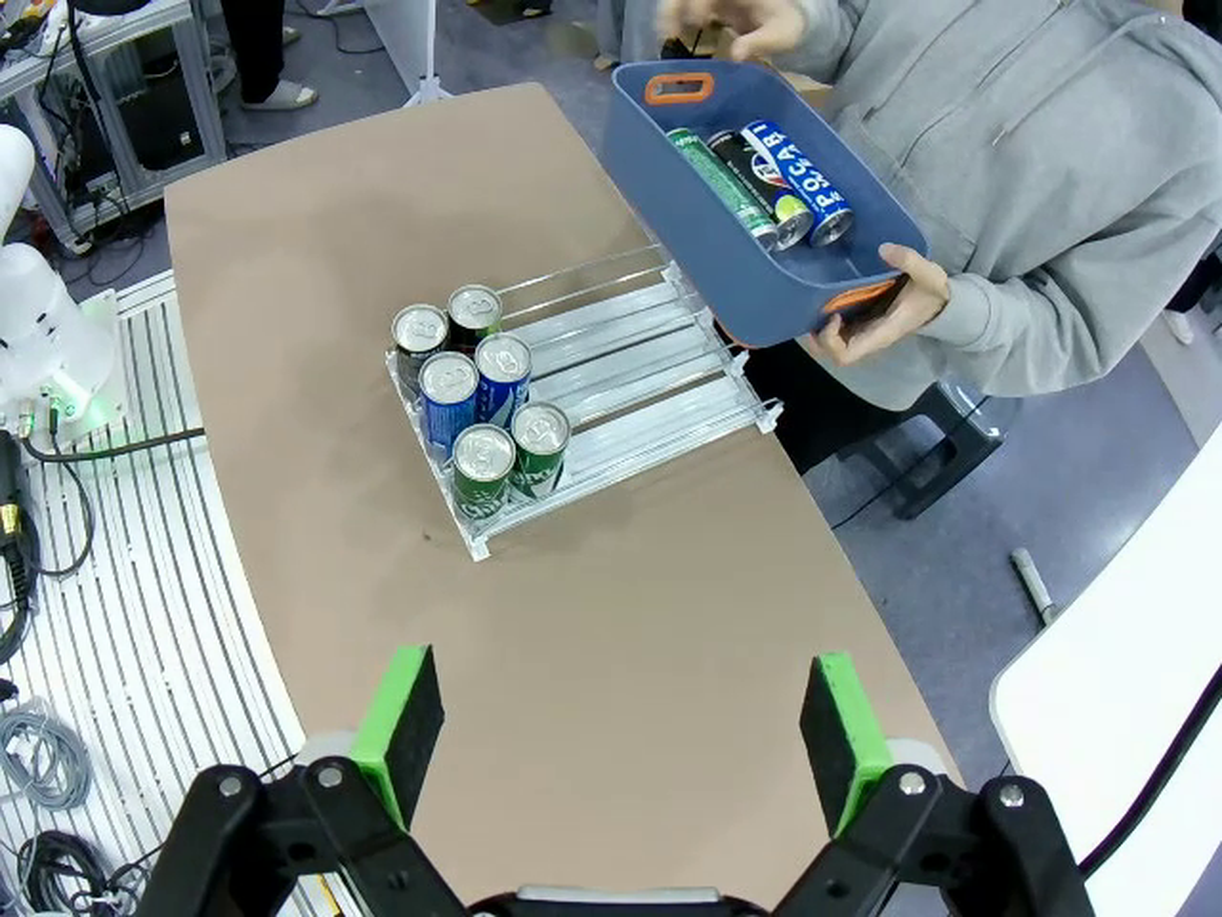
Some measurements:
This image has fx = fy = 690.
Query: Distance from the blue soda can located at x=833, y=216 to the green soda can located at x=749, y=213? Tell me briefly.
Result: I get 0.090 m.
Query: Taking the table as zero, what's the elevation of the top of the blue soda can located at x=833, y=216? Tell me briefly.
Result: Its top is 0.278 m up.
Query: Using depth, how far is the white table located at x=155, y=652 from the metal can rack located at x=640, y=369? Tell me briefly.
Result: Looks like 0.676 m.
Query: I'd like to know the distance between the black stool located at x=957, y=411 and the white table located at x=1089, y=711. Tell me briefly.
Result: About 0.895 m apart.
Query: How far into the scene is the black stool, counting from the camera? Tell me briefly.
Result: It's about 1.484 m away.
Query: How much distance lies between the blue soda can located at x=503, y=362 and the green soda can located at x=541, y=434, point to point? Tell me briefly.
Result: Straight line: 0.076 m.
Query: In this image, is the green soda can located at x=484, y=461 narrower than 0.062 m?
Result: yes
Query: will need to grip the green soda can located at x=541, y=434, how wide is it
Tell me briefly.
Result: About 0.040 m across.
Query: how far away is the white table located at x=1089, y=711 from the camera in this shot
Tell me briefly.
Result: About 0.742 m.
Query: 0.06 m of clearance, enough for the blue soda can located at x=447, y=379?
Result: yes
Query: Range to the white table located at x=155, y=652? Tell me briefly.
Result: Close to 0.682 m.
